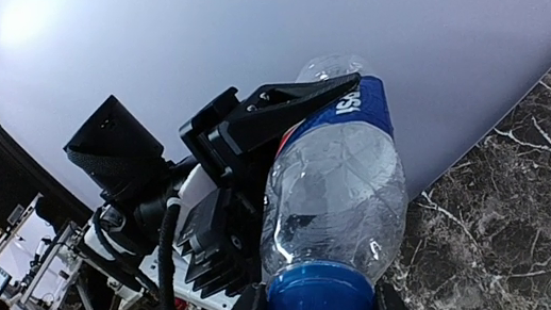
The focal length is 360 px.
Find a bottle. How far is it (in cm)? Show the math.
Location: (336, 199)
Edges: (266, 206), (404, 220)
Size in pixels = √((404 - 266)² + (220 - 206)²) = 139 px
Real size ≈ 5.0 cm
Depth = focal length · real size / size in pixels = 360 · 5.0 / 139 = 12.9 cm
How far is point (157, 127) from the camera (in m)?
0.539
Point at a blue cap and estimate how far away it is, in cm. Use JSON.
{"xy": [320, 303], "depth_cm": 7.9}
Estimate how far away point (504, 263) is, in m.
0.380
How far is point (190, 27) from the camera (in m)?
0.494
